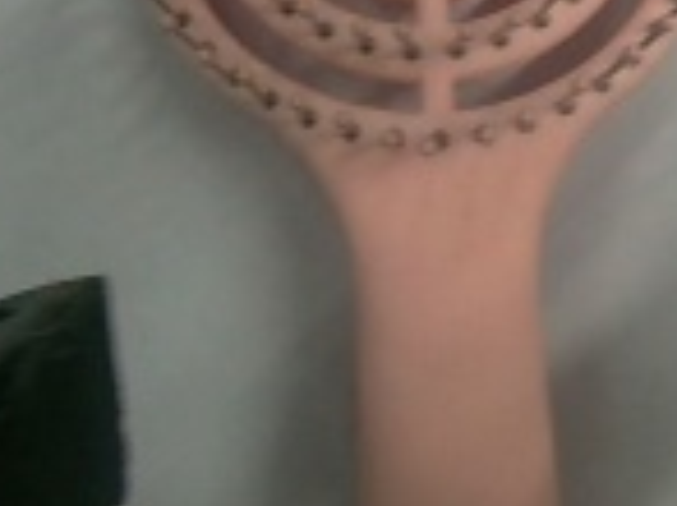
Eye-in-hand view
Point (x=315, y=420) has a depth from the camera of 5.3 in.
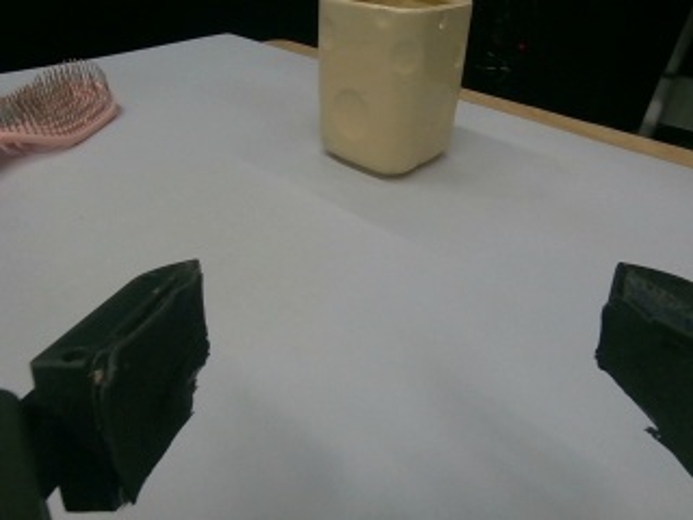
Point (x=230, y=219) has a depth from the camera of 11.3 in.
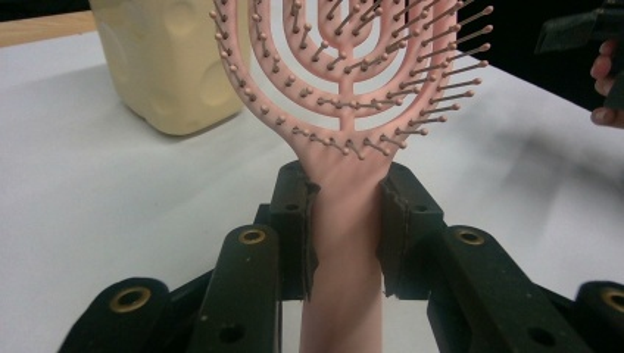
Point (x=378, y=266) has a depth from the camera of 3.5 in.
